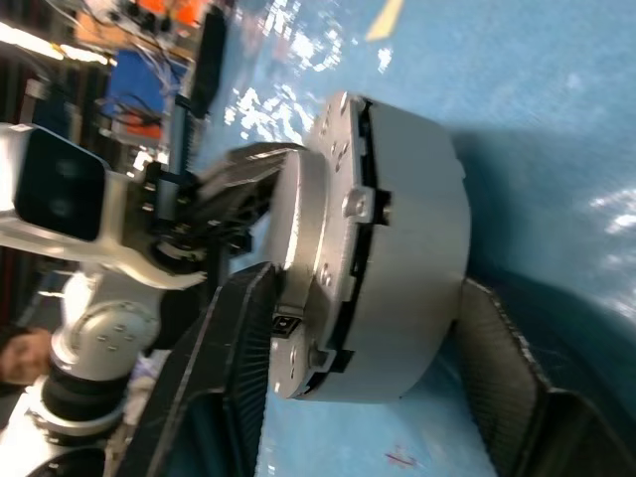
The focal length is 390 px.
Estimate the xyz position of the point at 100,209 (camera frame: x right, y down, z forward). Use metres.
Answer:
(-0.093, -0.014, 0.170)

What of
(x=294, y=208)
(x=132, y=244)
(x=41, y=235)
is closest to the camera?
(x=294, y=208)

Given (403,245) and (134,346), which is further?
(134,346)

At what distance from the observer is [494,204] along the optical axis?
0.341 feet

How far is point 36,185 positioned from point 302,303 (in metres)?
0.119

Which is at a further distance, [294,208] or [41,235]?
[41,235]

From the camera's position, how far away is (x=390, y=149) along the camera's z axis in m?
0.092

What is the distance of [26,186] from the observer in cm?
14.4

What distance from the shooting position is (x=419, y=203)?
0.085m

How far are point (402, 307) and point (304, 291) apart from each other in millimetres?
26

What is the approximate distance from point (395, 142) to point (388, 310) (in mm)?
40

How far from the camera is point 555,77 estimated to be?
0.311 ft

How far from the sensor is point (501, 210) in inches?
4.01

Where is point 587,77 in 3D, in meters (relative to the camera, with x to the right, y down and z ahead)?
(0.062, -0.037, 0.088)

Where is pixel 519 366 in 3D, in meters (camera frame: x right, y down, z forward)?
(0.034, 0.021, 0.065)

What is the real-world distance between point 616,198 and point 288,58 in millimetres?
256

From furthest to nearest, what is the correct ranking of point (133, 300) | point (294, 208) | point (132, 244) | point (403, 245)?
point (133, 300) → point (132, 244) → point (294, 208) → point (403, 245)

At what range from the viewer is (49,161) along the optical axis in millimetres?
151

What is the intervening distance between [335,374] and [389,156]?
0.052 meters

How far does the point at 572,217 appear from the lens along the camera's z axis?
3.37 inches

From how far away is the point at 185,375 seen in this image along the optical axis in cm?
6.4

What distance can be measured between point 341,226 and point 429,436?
0.067 metres

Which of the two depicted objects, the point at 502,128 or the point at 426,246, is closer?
the point at 426,246
